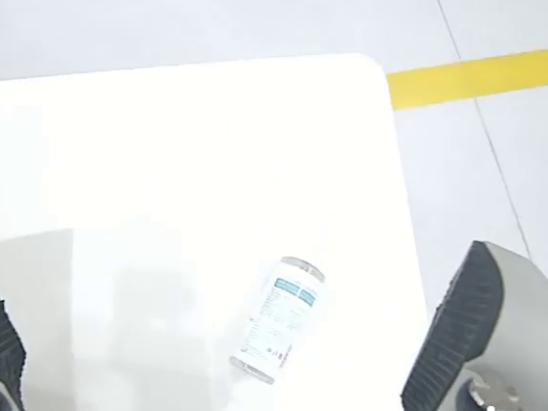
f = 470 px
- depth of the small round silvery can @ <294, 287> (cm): 35.0
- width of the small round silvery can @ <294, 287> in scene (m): 0.034
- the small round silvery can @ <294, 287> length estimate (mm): 91
